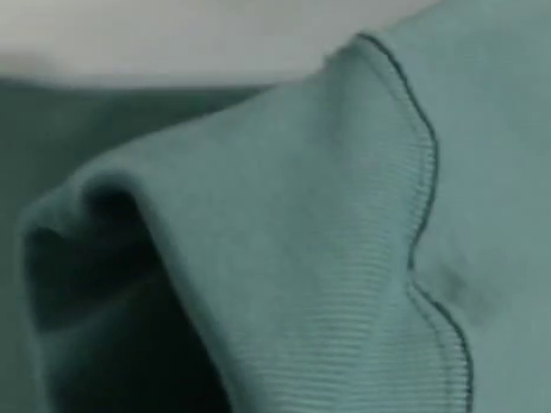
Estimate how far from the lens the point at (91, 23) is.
22.7 cm
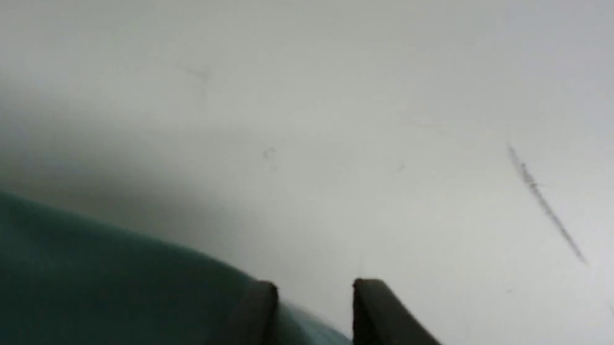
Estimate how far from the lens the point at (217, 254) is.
15.0 cm
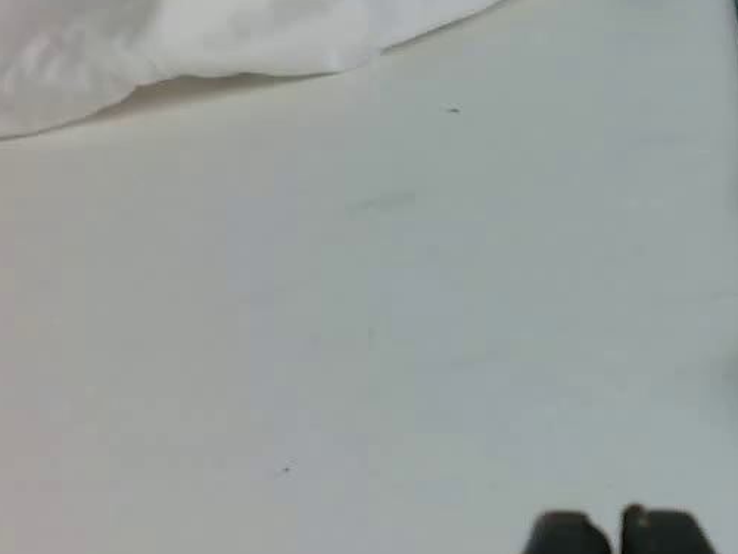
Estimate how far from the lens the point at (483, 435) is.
30.5 cm
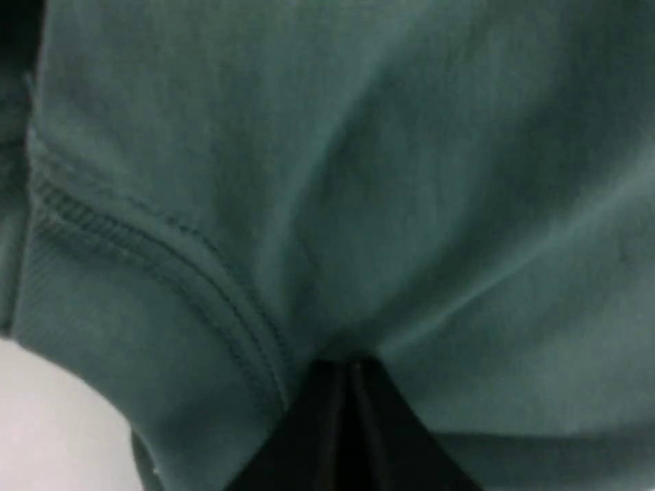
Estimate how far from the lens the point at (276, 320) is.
11.4 cm
